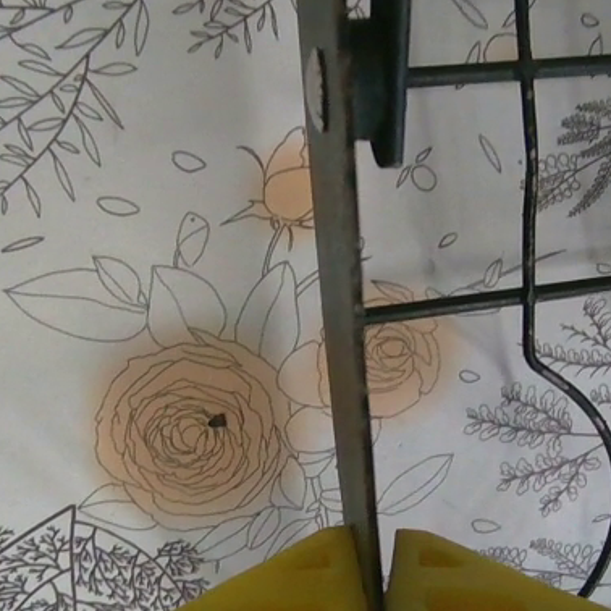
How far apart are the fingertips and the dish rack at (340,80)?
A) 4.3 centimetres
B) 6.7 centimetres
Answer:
B) 6.7 centimetres
